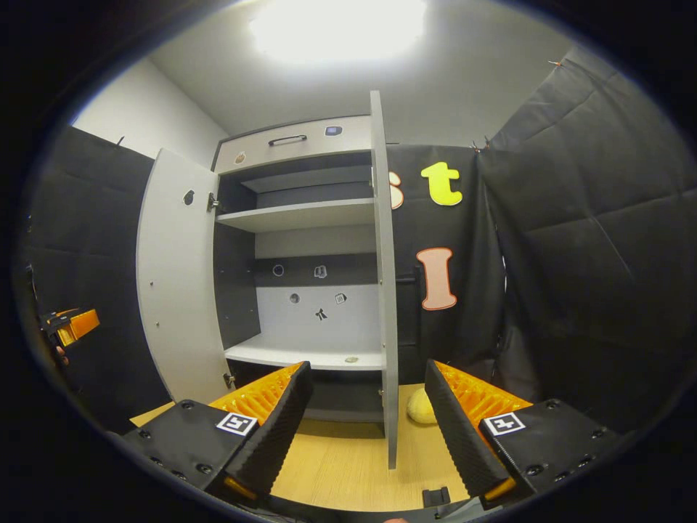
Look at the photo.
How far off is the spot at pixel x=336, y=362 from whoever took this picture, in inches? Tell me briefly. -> The spot at pixel x=336, y=362 sits 21.9 in from the camera.
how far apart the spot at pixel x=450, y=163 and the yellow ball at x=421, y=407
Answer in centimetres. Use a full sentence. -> The spot at pixel x=450, y=163 and the yellow ball at x=421, y=407 are 126.6 cm apart.
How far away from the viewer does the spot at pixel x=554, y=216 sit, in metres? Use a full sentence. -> Measured from the camera, the spot at pixel x=554, y=216 is 0.499 m away.
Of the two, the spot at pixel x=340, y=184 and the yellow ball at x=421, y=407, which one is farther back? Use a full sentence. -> Given the spot at pixel x=340, y=184 and the yellow ball at x=421, y=407, the farther one from the lens is the spot at pixel x=340, y=184.
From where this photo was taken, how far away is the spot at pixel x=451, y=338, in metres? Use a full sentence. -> The camera is separated from the spot at pixel x=451, y=338 by 0.987 m.
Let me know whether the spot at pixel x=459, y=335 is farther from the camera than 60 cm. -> Yes.
